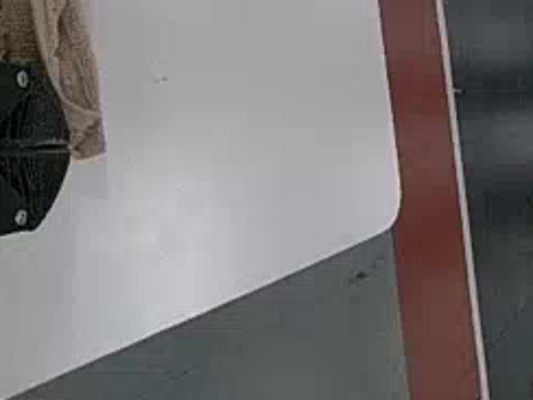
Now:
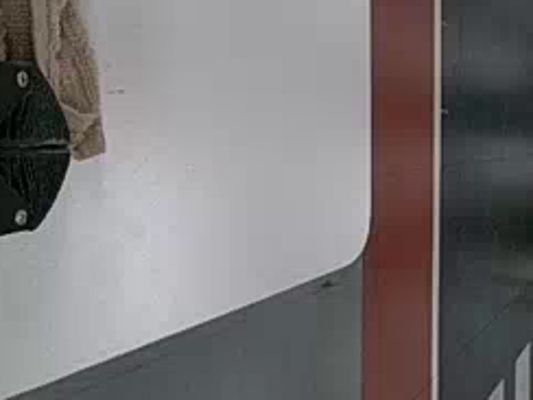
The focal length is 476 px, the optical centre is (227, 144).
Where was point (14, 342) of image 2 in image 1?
[94, 313]
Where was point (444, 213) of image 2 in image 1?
[470, 192]
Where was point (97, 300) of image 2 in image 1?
[161, 273]
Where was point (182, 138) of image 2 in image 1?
[219, 120]
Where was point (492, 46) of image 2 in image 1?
[498, 21]
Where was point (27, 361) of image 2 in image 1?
[107, 331]
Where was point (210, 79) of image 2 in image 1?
[238, 64]
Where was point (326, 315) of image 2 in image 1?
[364, 306]
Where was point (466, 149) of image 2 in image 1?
[484, 127]
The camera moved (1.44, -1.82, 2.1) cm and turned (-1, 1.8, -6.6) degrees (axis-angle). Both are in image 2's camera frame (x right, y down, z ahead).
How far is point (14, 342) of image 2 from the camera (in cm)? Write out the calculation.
In image 1: (94, 313)
Lens distortion: small
Corrected for the turn = (94, 313) rotated by (1, -1.8, 6.6) degrees = (60, 288)
Parallax in y = 288 - 342 = -54 px
Pixels from centre = 288 - 144 = 144 px
Depth = (focal length × move down - pixels from centre × move ahead) / parallax = (476 × (-1.82) - 144 × 2.1) / (-54) = (-866.32 - 302.4) / (-54) = -1168.72 / (-54) = 21.6 cm
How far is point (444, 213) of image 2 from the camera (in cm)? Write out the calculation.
In image 1: (470, 192)
Lens distortion: small
Corrected for the turn = (470, 192) rotated by (1, -1.8, 6.6) degrees = (445, 209)
Parallax in y = 209 - 213 = -4 px, too small to triangulate
Estimated depth ≈ 285.6 cm
